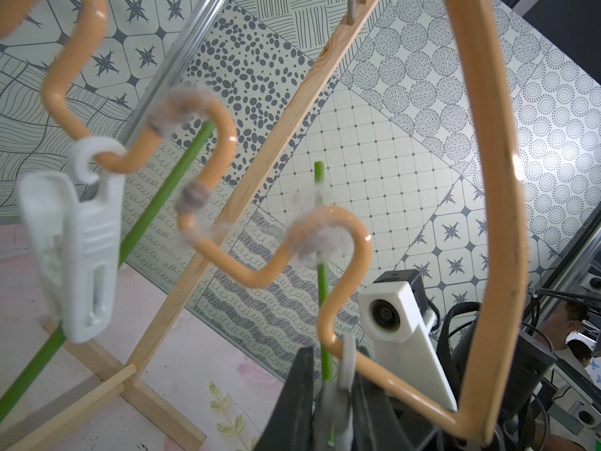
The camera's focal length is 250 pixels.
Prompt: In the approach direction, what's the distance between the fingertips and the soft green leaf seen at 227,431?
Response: Still 15.3cm.

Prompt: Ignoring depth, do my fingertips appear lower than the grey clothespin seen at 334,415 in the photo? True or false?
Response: False.

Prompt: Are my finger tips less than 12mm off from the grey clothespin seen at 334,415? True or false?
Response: false

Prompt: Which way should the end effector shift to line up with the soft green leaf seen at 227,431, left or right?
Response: The answer is left.

